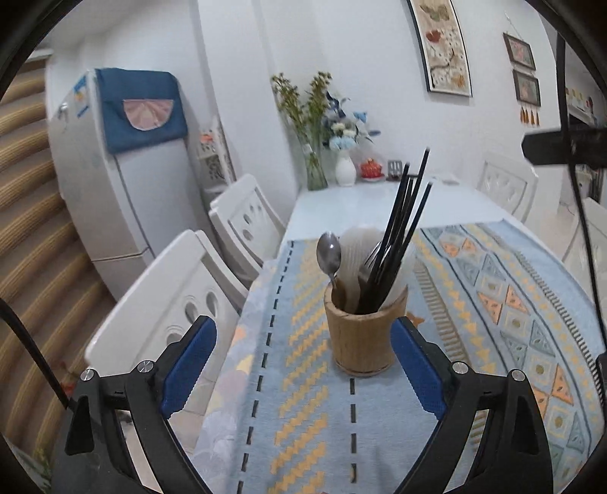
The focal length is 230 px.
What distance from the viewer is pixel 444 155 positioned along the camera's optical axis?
959mm

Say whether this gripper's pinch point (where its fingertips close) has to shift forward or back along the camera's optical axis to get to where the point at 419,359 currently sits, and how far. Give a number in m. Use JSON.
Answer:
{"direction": "back", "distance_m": 0.053}

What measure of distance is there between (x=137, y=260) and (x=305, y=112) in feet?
3.151

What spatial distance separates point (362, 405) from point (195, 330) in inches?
9.67

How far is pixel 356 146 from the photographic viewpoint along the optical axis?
3.271ft

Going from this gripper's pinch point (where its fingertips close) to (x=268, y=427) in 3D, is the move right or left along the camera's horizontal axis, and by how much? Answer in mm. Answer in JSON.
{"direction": "left", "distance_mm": 41}

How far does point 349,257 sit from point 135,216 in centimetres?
87.3

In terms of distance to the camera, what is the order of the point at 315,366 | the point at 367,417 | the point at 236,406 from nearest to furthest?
the point at 367,417 → the point at 236,406 → the point at 315,366

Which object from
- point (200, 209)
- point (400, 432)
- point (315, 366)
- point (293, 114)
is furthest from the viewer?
point (200, 209)

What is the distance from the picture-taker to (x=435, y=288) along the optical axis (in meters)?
0.379

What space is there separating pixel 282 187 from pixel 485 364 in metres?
0.930

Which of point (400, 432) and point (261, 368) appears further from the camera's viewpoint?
point (261, 368)

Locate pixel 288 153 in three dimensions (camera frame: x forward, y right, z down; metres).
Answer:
(0.928, -0.053, -0.422)

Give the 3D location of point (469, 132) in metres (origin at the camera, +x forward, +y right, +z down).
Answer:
(0.860, 0.872, -0.626)

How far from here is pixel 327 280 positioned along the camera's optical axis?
46.4 cm

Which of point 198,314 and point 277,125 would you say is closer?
point 198,314

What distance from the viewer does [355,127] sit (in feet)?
2.940

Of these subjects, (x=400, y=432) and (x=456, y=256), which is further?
(x=456, y=256)

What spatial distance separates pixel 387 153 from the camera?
0.999m

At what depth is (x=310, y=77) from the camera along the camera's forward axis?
839 mm

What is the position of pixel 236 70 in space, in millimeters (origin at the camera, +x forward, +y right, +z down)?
(698, -261, -733)

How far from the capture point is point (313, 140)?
0.944 m

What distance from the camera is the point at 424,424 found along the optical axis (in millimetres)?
193

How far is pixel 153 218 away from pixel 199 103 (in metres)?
0.637

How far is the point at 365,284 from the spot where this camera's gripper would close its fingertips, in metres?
0.142

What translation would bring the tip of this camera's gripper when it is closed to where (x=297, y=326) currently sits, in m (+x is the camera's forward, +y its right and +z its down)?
(0.248, -0.006, 0.088)

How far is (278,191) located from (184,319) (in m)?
0.742
